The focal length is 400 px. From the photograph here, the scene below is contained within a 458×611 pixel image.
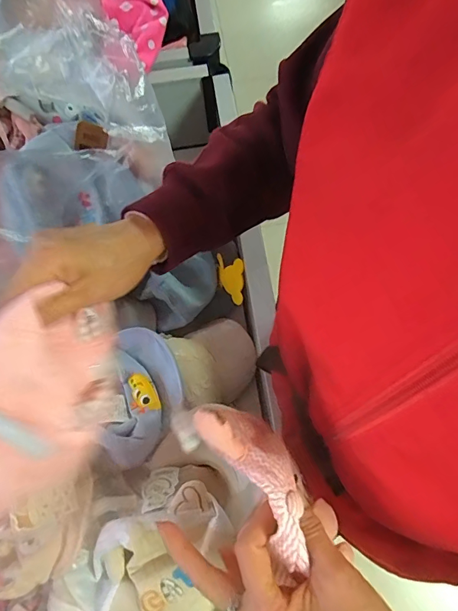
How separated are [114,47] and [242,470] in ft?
1.625

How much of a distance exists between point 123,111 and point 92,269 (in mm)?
261

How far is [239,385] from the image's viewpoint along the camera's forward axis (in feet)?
1.976

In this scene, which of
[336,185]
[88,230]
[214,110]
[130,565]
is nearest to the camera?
[336,185]

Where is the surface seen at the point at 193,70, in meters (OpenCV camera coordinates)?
(-0.061, -0.398, 0.686)

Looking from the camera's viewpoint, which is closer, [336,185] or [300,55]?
[336,185]

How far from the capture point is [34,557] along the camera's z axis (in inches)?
17.06

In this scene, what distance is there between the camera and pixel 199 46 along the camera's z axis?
2.329 feet

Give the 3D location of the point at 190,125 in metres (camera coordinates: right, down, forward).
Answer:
(-0.074, -0.344, 0.773)

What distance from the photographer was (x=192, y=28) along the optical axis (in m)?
0.753

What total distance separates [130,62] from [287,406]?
432mm

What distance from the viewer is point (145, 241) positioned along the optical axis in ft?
0.993

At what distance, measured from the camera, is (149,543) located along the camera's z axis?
412mm

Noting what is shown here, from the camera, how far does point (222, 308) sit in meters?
0.640

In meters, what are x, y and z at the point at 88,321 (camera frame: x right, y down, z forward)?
(-0.106, 0.012, 0.304)

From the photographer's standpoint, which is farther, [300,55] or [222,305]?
[222,305]

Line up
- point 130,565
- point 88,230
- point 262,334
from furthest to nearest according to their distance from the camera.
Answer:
point 262,334 → point 130,565 → point 88,230

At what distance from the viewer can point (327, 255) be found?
0.235 m

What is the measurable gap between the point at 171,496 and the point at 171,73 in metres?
0.649

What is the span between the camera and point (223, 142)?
0.348 metres

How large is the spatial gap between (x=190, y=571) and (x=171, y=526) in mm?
30

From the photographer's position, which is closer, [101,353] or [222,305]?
[101,353]

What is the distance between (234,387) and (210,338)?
81mm
